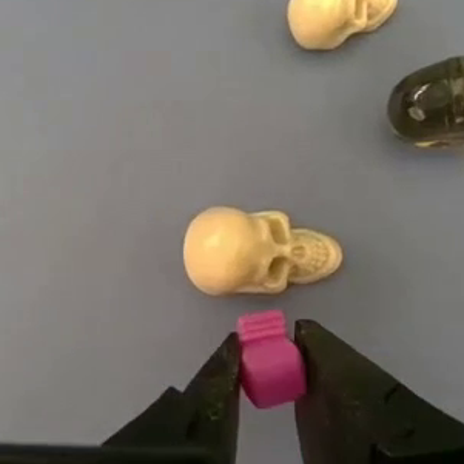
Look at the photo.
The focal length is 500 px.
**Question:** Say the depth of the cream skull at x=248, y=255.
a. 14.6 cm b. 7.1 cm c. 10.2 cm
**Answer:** c. 10.2 cm

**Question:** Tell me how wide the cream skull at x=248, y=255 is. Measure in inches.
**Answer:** 0.7 in

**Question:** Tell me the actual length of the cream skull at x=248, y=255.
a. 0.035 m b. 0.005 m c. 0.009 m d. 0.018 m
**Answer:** a. 0.035 m

